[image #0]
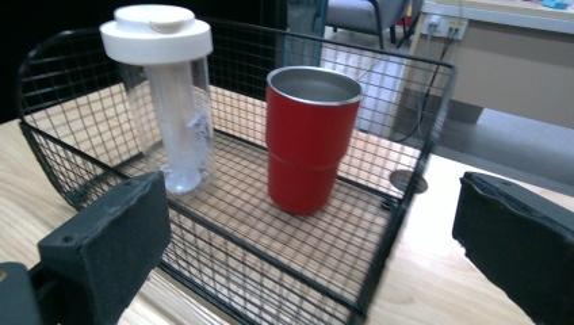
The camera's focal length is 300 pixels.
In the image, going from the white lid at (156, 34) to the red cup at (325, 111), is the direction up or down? down
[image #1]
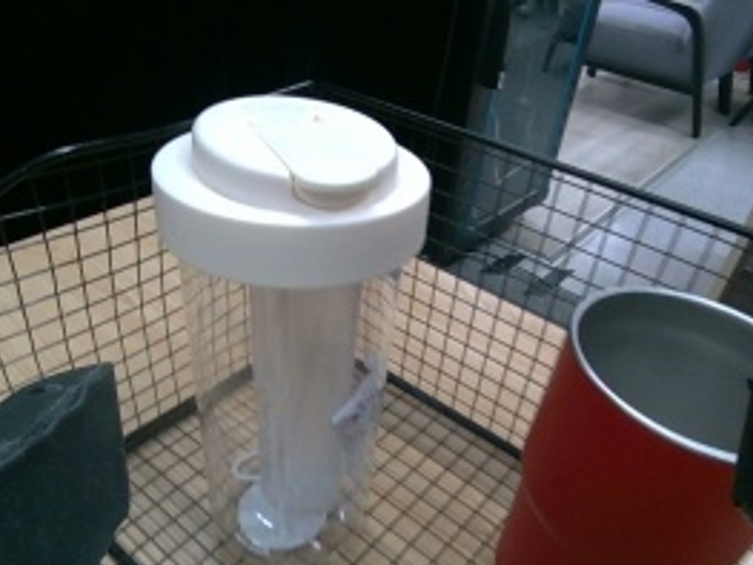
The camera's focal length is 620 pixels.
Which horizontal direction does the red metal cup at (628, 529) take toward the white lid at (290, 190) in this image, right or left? left
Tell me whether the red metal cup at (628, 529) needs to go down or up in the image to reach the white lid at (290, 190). up
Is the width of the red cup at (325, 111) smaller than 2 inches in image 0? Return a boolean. false
